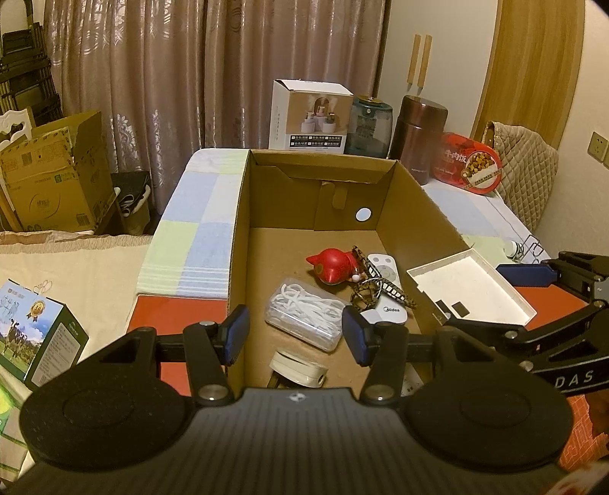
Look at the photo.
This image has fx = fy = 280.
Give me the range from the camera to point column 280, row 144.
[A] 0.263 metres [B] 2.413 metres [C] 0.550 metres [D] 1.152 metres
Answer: [C] 0.550 metres
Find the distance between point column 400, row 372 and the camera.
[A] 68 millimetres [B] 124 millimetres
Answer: [A] 68 millimetres
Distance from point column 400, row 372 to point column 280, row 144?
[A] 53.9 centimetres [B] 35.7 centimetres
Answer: [A] 53.9 centimetres
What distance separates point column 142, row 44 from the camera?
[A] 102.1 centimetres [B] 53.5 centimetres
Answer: [A] 102.1 centimetres
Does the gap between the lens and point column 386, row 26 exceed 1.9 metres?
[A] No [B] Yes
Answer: [A] No
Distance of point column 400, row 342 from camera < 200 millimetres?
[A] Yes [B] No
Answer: [A] Yes
